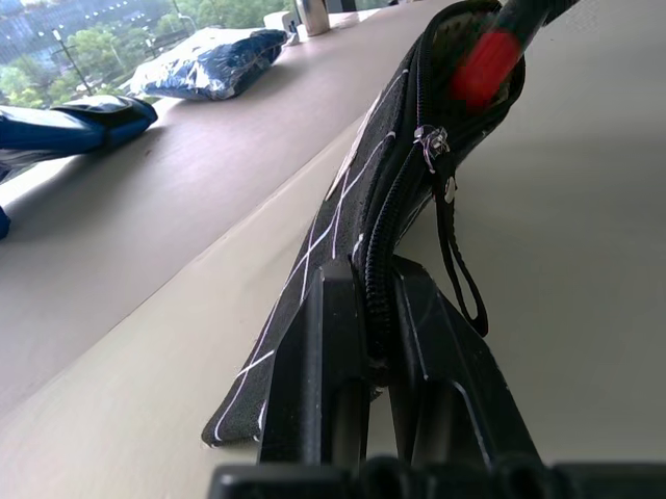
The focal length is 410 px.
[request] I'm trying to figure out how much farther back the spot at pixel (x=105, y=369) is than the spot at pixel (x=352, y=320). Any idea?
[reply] 12.5 cm
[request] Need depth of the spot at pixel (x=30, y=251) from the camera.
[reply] 30.1 cm
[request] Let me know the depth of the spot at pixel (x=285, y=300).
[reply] 14.5 cm
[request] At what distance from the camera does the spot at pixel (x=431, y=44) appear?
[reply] 11.5 cm
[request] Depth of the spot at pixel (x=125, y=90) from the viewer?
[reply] 45.7 cm
